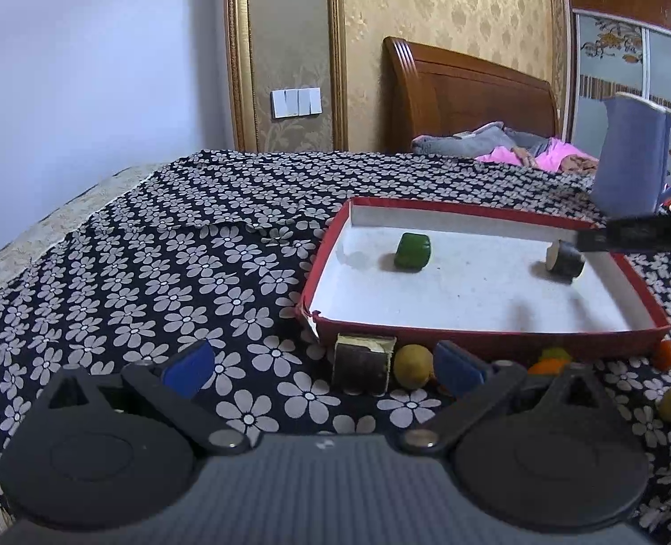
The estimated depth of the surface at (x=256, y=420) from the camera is 17.2 centimeters.
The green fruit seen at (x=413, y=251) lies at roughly 29.3 centimeters from the camera.
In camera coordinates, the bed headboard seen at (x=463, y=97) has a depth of 129.6 centimeters.
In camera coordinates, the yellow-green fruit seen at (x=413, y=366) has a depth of 19.2 centimeters.
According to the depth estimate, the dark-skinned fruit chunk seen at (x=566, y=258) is 27.3 centimeters from the camera.
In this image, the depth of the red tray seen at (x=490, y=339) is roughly 19.4 centimeters.
